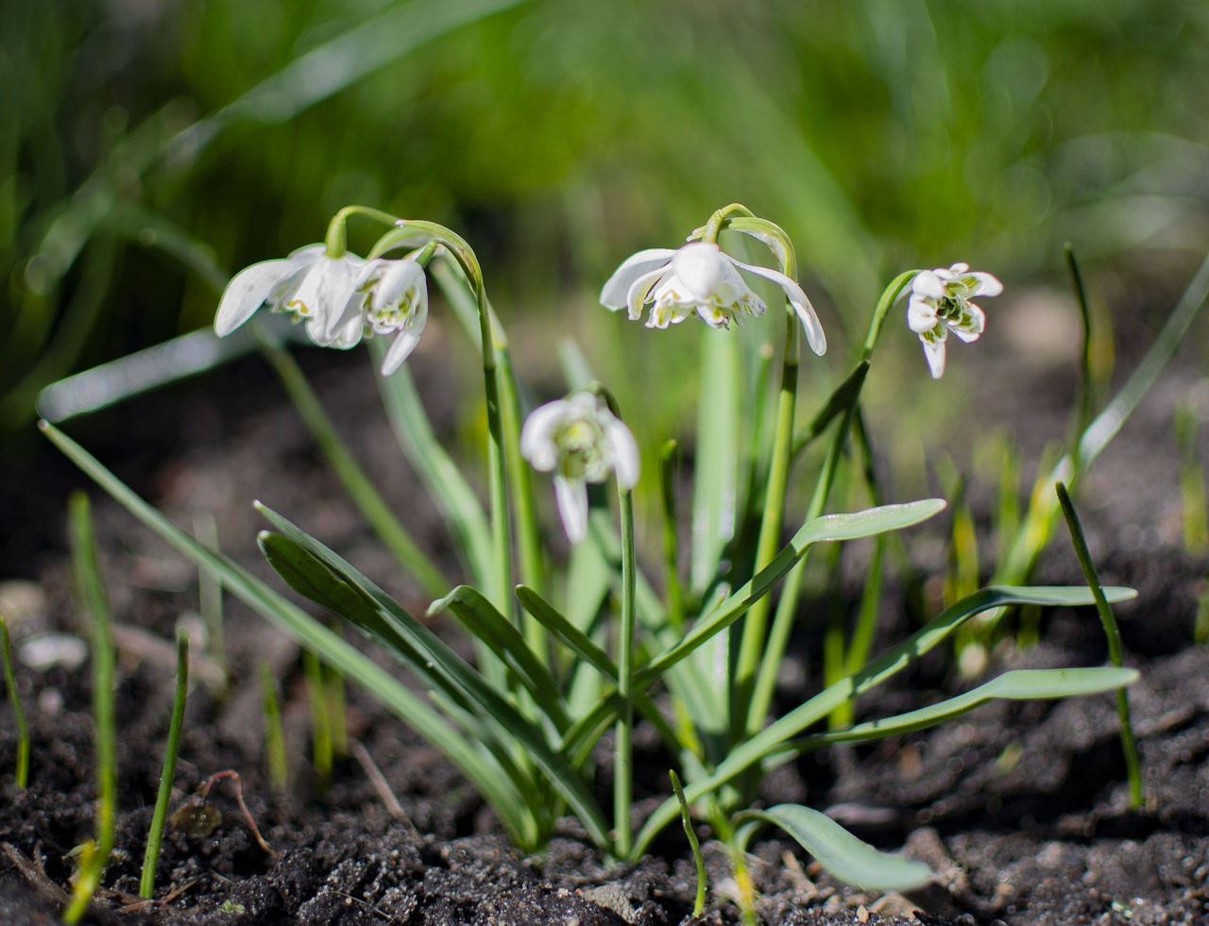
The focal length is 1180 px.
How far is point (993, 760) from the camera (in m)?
0.228
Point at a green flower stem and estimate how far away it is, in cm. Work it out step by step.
Location: (814, 509)
Endpoints: (748, 734), (901, 274)
Apparent size = sqrt((901 - 748)**2 + (734 - 274)**2) = 485 px
True size ~ 8.2 cm
Distance from the camera = focal length * true size / apparent size = 1180 * 8.2 / 485 = 20.0 cm
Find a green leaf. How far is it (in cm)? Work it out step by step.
Location: (866, 683)
Endpoints: (634, 850), (1131, 589)
Apparent size = sqrt((1131 - 634)**2 + (850 - 589)**2) = 561 px
True size ~ 8.6 cm
Distance from the camera = focal length * true size / apparent size = 1180 * 8.6 / 561 = 18.1 cm
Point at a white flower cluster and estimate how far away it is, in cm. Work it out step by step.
Location: (335, 300)
Endpoints: (227, 291), (427, 307)
Apparent size = sqrt((427 - 227)**2 + (307 - 291)**2) = 201 px
True size ~ 2.8 cm
Distance from the camera = focal length * true size / apparent size = 1180 * 2.8 / 201 = 16.4 cm
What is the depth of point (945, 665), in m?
0.247
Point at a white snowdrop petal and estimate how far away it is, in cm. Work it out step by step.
Location: (248, 293)
Endpoints: (214, 332), (287, 259)
Apparent size = sqrt((287 - 214)**2 + (332 - 259)**2) = 103 px
True size ~ 1.4 cm
Distance from the camera = focal length * true size / apparent size = 1180 * 1.4 / 103 = 16.0 cm
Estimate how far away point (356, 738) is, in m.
0.241
